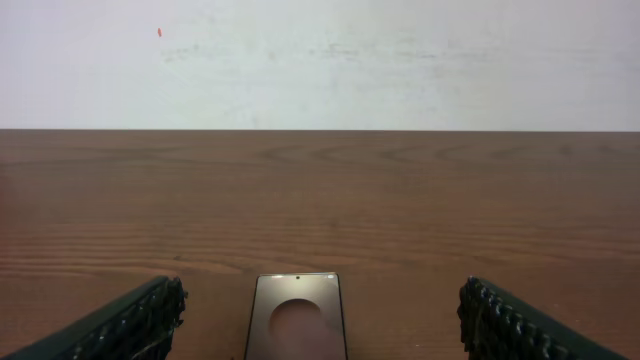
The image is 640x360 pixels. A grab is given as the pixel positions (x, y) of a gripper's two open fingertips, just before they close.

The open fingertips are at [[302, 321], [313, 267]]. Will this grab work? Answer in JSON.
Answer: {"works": true}

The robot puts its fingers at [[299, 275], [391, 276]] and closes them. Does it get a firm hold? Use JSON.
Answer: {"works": false, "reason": "finger_hits_object"}

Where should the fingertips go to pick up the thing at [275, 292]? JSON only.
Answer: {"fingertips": [[295, 317], [303, 269]]}

